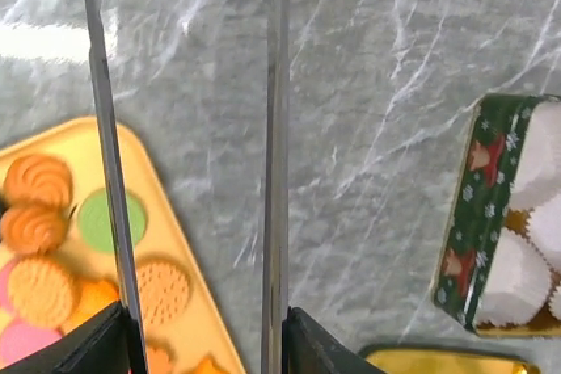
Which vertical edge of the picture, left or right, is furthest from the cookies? Right
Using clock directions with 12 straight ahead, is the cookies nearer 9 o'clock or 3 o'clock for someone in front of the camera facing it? 3 o'clock
